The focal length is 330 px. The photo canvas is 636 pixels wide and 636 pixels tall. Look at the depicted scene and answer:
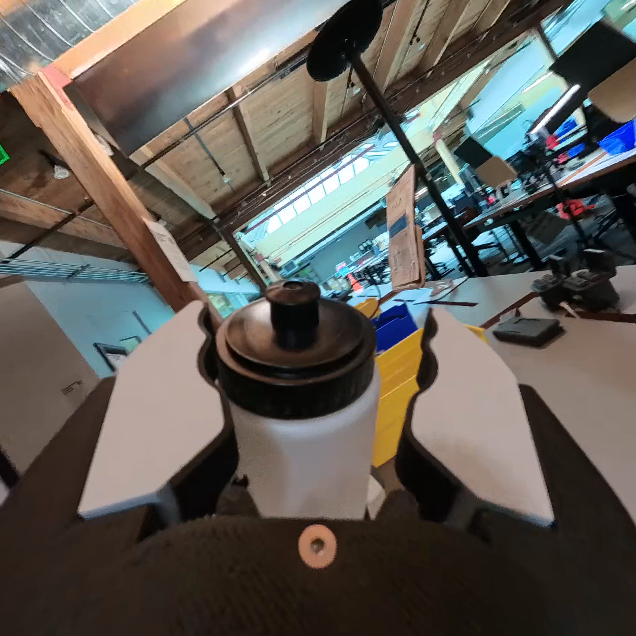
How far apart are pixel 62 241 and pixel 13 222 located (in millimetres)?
820

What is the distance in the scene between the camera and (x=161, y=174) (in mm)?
3930

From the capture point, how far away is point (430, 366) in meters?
0.10

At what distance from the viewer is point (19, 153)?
2887 millimetres

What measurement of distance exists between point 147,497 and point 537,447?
0.08 m

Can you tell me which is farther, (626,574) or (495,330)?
(495,330)

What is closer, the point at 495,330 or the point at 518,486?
the point at 518,486

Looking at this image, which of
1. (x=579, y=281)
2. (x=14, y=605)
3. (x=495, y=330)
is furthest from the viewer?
(x=495, y=330)

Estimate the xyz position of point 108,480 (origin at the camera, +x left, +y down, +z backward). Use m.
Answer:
(0.040, 0.031, -0.063)

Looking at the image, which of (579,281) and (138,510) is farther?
(579,281)

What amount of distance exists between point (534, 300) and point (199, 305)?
0.84 meters

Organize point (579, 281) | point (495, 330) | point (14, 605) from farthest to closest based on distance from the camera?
point (495, 330) > point (579, 281) > point (14, 605)

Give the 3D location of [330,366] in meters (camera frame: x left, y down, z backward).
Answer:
(-0.005, 0.017, -0.113)

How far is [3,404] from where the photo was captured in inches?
145.34

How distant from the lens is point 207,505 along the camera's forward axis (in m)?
0.07

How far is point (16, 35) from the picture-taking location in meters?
1.46

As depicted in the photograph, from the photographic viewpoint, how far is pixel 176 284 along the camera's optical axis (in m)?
1.91

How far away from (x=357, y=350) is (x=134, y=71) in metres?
2.68

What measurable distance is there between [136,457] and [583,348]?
0.63 metres

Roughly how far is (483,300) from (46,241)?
520.2 centimetres

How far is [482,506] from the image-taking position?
0.06 meters

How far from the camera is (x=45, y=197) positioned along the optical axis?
354.4 centimetres

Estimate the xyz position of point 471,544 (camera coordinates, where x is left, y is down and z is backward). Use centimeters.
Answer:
(-2.4, 3.6, -5.1)
